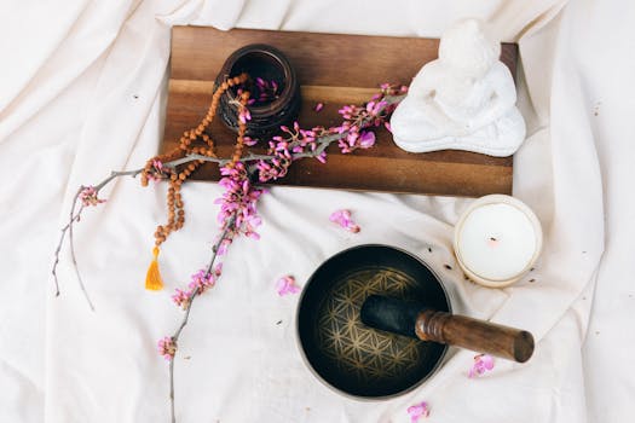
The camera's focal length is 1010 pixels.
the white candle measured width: 86 mm
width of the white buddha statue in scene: 115 mm
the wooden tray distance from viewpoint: 1034 mm
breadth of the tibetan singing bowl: 149 mm
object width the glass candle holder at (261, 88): 90 mm
